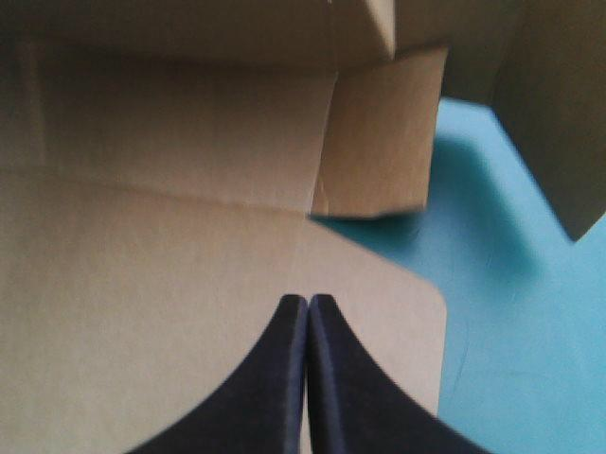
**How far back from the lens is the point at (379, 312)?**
276 mm

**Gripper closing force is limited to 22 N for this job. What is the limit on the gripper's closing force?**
22 N

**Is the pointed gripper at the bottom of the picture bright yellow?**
No, it's dark, nearly black.

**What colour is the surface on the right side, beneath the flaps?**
Blue, slightly teal.

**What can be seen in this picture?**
Brown cardboard-like flaps and panels, seemingly parts of an open box, sit on a blue surface, with dark gripper tips at the bottom.

